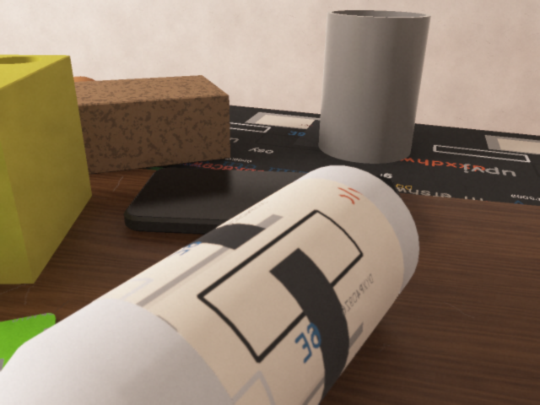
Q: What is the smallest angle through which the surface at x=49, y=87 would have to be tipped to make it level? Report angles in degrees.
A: 90 degrees.
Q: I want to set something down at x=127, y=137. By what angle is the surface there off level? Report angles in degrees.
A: 90 degrees.
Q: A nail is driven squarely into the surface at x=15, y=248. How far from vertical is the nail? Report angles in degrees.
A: 90 degrees.
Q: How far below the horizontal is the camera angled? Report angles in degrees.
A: 25 degrees.
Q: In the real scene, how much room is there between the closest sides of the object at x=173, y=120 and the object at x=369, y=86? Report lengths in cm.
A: 7.0 cm.
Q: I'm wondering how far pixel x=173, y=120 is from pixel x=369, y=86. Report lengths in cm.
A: 12.7 cm.
